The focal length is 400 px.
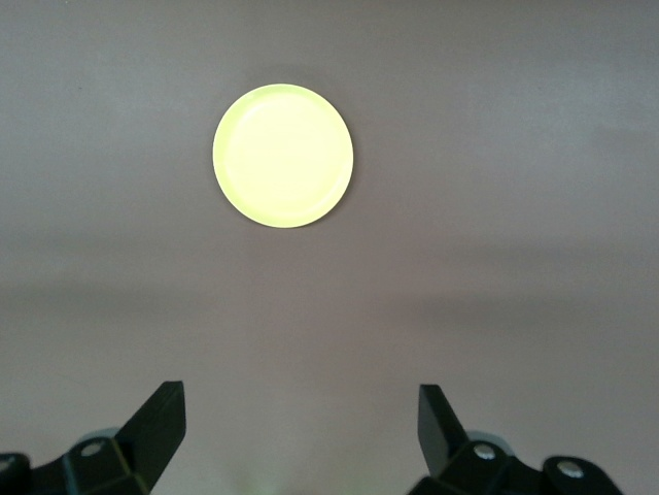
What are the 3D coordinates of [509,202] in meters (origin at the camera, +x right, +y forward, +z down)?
(0.247, 0.553, -0.065)

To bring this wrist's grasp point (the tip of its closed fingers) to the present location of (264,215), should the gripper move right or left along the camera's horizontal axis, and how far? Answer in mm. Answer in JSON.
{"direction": "left", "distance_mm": 84}

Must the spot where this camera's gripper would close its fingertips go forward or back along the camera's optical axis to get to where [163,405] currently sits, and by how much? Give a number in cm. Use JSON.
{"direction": "back", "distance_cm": 3.4}

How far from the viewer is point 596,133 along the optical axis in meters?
0.531

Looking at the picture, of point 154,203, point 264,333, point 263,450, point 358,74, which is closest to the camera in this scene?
point 358,74

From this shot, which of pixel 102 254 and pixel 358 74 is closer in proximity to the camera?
pixel 358 74

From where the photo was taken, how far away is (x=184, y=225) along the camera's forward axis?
1.858 feet

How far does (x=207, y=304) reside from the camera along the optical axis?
59.2 cm

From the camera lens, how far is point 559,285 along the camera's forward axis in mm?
578

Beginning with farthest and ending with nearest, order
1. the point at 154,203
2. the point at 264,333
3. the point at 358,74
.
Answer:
the point at 264,333, the point at 154,203, the point at 358,74

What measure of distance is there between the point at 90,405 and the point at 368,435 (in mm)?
448

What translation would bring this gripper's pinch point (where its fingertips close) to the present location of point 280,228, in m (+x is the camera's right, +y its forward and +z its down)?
(-0.062, 0.402, -0.089)

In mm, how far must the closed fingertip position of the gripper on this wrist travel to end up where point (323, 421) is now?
516

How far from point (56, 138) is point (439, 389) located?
61.3cm

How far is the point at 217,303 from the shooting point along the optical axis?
0.591 metres

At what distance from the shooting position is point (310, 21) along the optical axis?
1.661 ft

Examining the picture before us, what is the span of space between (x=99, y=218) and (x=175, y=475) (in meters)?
0.439

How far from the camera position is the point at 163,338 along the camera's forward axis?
60.5 centimetres

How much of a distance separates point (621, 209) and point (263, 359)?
1.840 ft

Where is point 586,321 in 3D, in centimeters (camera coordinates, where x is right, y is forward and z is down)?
(37.9, 58.9, 10.8)

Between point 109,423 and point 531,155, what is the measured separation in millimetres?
759

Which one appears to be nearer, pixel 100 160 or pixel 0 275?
pixel 100 160

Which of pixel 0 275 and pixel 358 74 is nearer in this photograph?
pixel 358 74

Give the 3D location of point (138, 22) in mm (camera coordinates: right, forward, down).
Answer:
(-250, 509, -292)

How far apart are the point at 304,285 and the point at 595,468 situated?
49.8 cm

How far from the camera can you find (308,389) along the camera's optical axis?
2.036 ft

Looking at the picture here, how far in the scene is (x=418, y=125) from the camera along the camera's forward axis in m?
0.532
